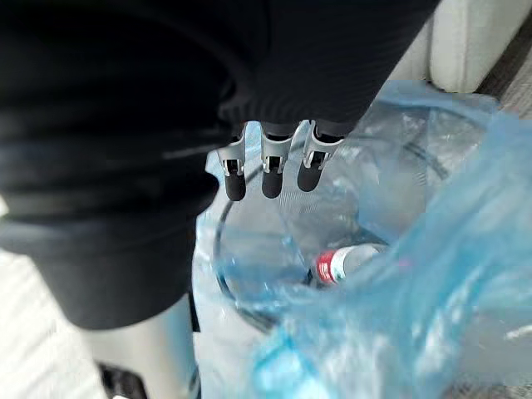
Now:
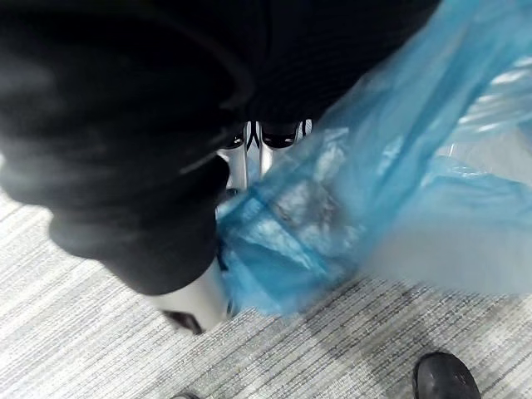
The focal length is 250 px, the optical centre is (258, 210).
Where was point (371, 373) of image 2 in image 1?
out of view
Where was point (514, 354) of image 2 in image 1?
out of view
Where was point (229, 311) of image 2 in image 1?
on the gripper
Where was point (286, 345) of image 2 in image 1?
out of view
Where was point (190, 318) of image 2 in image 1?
on the gripper
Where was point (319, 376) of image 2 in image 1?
out of view
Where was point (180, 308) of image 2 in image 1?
on the gripper
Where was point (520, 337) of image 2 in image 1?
out of view
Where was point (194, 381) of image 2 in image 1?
out of view
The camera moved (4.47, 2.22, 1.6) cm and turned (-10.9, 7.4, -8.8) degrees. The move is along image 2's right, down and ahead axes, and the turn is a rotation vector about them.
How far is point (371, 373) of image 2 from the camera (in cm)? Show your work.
Match in image 1: out of view, so can't triangulate
Estimated depth ≈ 42.1 cm
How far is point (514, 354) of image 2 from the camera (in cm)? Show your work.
Match in image 1: out of view, so can't triangulate
Estimated depth ≈ 39.8 cm
